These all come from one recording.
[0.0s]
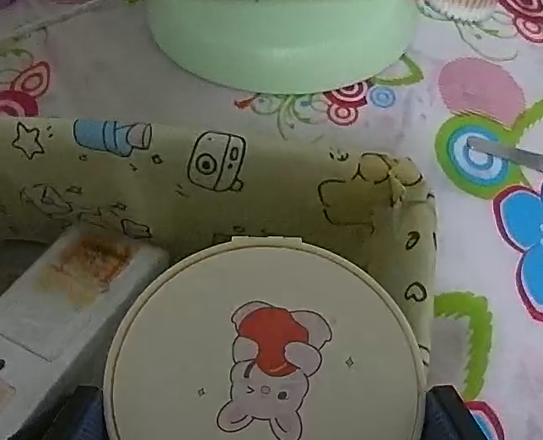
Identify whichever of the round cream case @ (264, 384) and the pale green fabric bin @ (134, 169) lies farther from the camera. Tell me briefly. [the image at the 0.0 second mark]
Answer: The pale green fabric bin is deeper.
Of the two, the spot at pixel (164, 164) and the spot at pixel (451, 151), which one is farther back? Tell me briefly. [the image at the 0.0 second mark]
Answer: The spot at pixel (451, 151), it's more distant.
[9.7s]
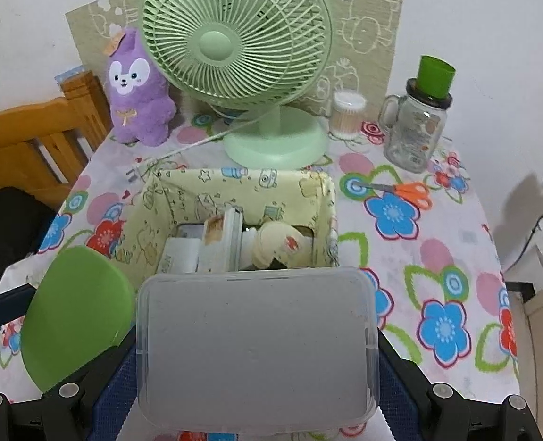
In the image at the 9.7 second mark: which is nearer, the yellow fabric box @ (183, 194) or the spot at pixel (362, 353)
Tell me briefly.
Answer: The spot at pixel (362, 353) is the nearer one.
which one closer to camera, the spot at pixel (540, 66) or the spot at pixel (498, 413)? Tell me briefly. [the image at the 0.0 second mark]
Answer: The spot at pixel (498, 413) is the nearer one.
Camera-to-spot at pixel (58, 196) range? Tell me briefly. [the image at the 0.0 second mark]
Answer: About 0.181 m from the camera.
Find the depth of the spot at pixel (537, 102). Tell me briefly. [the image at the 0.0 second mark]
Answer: The spot at pixel (537, 102) sits about 0.291 m away.
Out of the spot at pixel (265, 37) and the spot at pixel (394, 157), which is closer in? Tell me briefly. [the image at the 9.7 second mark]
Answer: That would be the spot at pixel (265, 37).
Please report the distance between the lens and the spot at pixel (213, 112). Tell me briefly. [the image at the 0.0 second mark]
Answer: Depth: 0.282 m.
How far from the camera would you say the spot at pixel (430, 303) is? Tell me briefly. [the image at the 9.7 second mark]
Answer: I'd say 0.298 m.
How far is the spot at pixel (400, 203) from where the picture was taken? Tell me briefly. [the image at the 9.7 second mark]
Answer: It's 0.395 m away.
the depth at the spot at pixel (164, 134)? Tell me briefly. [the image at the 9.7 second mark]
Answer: Maybe 0.484 m.
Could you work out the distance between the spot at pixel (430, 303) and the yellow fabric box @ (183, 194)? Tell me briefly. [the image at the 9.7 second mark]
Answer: roughly 0.316 m
